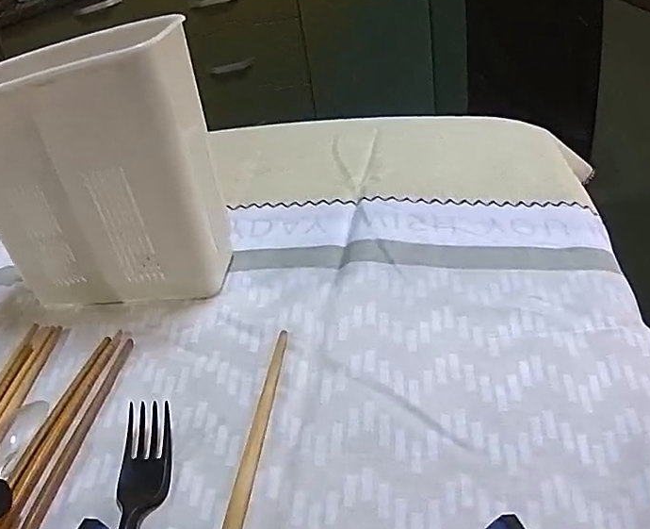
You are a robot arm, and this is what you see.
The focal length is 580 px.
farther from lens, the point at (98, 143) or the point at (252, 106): the point at (252, 106)
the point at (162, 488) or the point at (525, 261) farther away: the point at (525, 261)
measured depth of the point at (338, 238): 14.6 in
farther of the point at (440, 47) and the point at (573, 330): the point at (440, 47)
